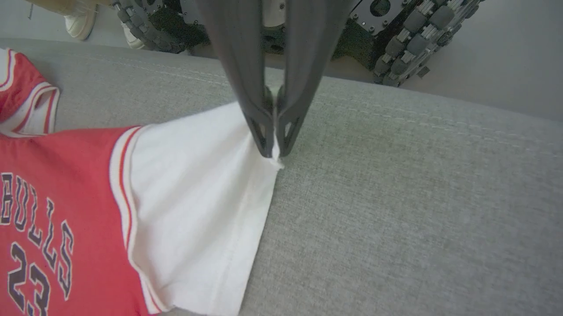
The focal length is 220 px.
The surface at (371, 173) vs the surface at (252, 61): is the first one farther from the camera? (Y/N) Y
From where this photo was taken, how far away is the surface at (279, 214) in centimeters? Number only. 12.8
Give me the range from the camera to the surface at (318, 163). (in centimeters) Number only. 12.7
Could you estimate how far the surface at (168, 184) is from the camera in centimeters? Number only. 14.1
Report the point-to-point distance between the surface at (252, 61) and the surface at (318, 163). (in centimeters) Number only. 7.8
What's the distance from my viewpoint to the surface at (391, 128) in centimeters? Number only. 12.1
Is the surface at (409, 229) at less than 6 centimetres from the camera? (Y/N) N
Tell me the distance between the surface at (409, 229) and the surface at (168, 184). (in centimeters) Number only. 14.5
